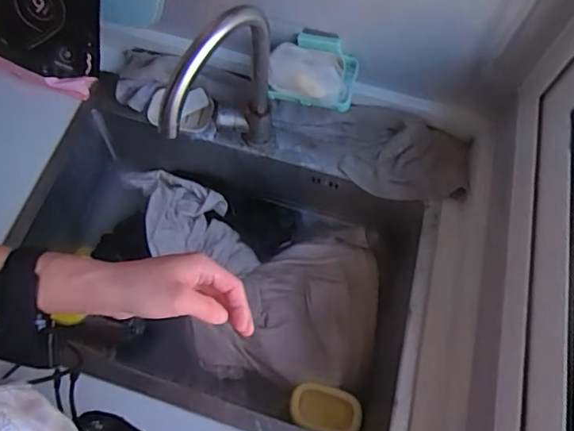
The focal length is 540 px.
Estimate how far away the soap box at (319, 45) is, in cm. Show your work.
Endpoints: (269, 87), (350, 105)
True span ≈ 12.1 cm
Apparent span = sqrt((350 - 269)^2 + (105 - 87)^2) = 83 px
Distance = focal length * true span / apparent span = 540 * 12.1 / 83 = 78.7 cm
